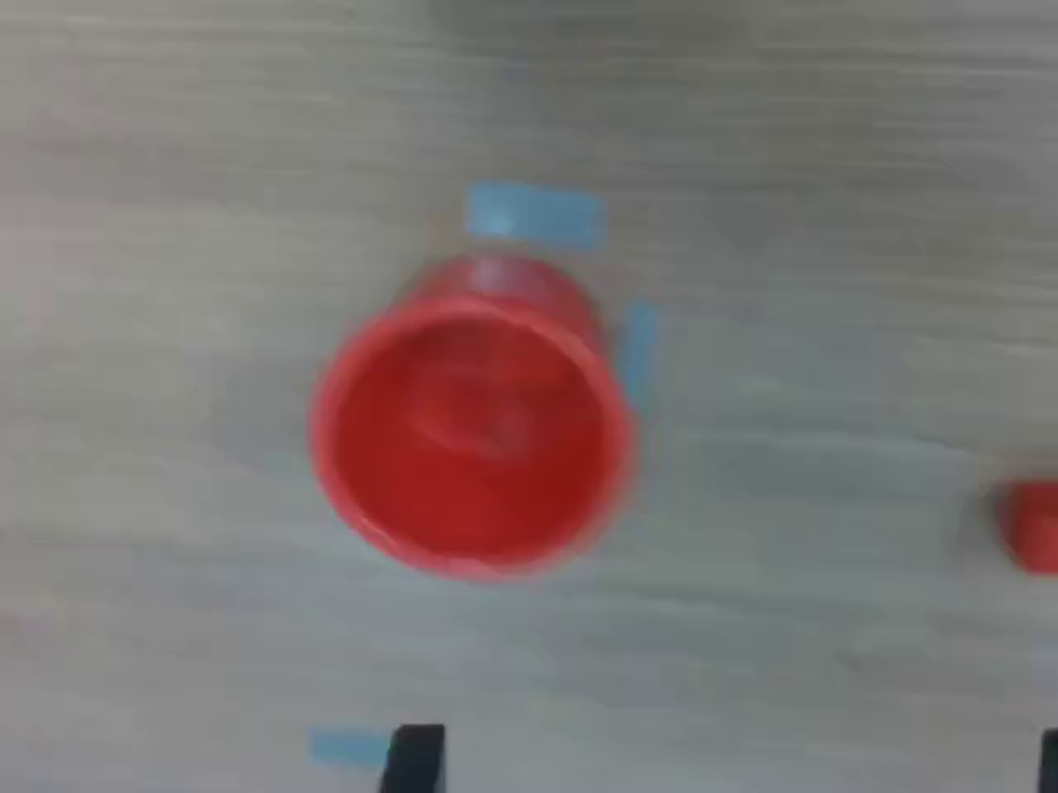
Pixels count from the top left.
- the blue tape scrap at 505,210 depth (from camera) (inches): 13.2
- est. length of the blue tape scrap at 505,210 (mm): 46
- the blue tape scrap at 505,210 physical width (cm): 1.9
